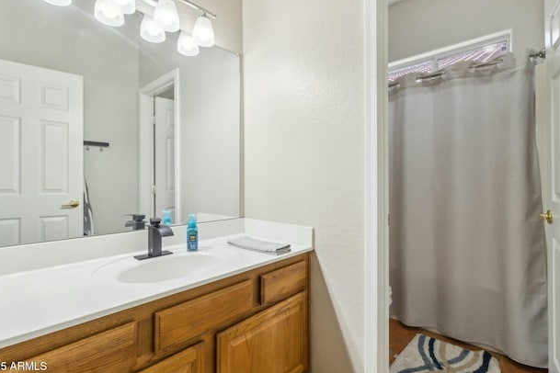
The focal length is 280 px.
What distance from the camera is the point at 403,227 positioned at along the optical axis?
7.23ft

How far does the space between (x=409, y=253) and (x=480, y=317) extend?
1.86 ft

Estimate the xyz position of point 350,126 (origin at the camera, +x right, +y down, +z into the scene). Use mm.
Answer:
(328, -279, 1326)

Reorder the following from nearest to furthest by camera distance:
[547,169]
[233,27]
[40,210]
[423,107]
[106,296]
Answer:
[106,296]
[40,210]
[547,169]
[233,27]
[423,107]

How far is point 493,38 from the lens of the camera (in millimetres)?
2117

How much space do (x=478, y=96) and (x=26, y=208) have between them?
2519mm

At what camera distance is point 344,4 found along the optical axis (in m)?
1.34

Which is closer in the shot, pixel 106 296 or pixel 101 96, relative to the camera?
pixel 106 296

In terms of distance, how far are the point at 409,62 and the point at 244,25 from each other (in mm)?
1561

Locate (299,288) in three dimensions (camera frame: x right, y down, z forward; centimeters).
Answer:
(9, 50, 140)

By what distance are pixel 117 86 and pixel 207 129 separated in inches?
20.1

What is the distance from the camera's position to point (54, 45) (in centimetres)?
113

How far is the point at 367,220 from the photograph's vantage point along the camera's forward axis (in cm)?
127

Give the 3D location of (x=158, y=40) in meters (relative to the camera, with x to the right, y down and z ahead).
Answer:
(-0.61, -0.74, 1.43)

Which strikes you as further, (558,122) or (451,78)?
(451,78)

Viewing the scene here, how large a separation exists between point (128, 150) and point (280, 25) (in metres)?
1.06

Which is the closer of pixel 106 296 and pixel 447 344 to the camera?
pixel 106 296

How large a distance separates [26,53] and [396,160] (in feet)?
7.35

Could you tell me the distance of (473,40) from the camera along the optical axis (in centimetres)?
220

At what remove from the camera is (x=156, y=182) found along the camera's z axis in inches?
56.1

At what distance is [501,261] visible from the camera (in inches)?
71.6

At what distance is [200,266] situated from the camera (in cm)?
131

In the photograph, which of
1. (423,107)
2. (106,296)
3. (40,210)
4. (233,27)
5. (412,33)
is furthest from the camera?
(412,33)
